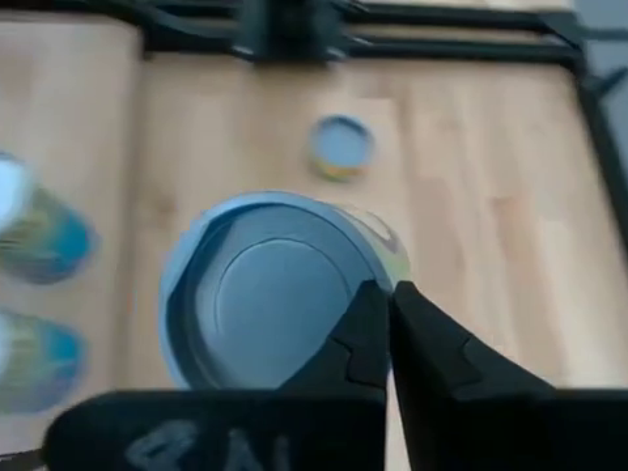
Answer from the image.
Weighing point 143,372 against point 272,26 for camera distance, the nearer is point 143,372.
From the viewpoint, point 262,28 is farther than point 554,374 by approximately 9.3 centimeters.
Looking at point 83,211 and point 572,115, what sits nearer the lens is point 83,211.
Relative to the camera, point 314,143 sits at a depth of 43.7 centimeters.
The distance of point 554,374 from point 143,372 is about 38.3 centimeters.
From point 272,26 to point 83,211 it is 28.6 centimeters.
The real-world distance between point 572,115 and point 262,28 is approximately 39.2 centimeters.
